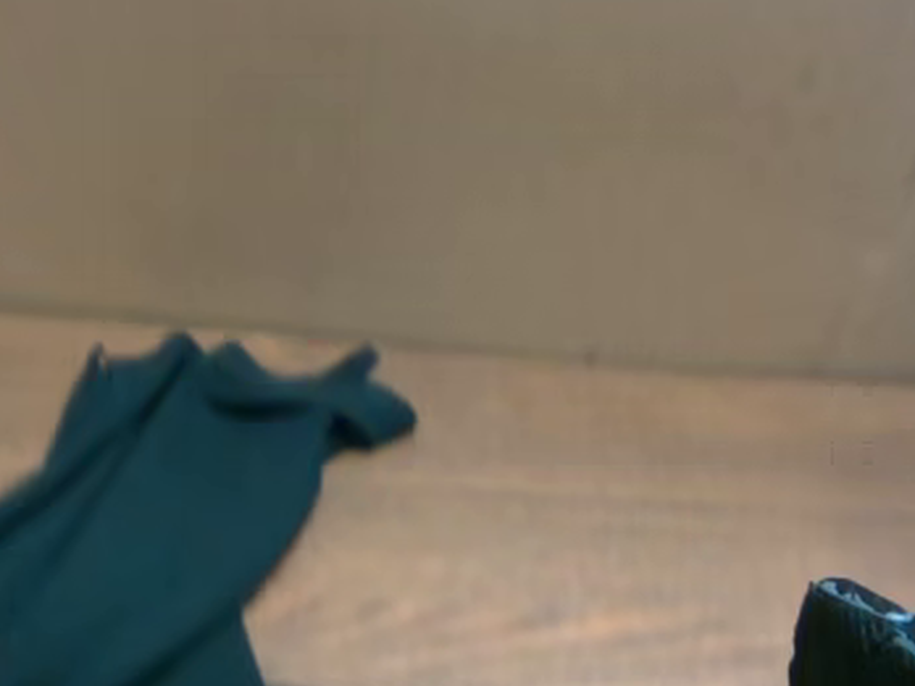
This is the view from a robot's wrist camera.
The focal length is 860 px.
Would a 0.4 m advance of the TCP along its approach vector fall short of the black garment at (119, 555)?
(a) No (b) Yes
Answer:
a
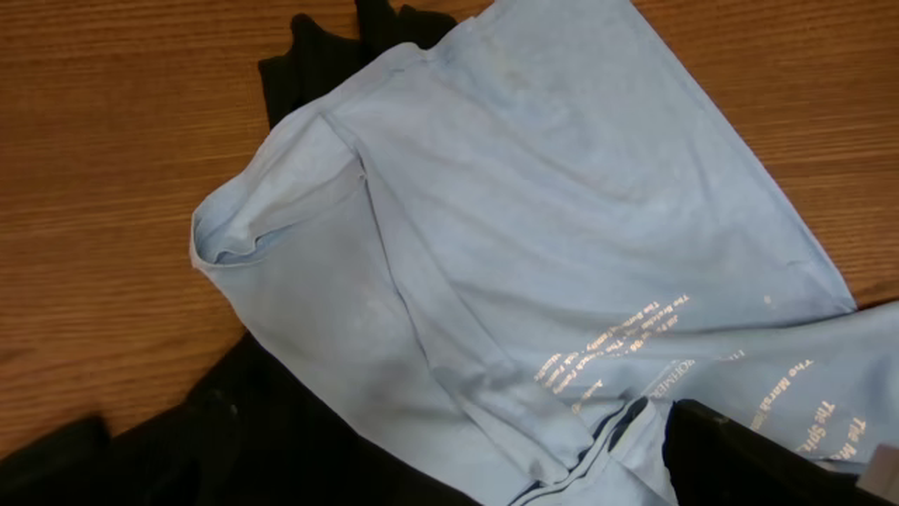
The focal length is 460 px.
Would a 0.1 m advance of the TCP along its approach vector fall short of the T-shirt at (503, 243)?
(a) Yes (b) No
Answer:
a
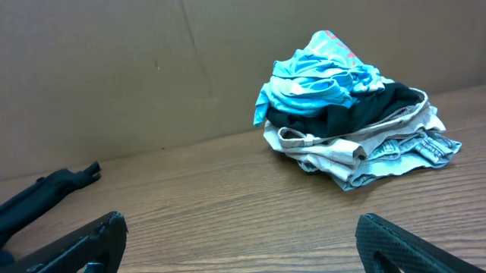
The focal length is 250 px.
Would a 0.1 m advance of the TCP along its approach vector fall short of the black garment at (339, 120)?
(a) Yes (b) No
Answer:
a
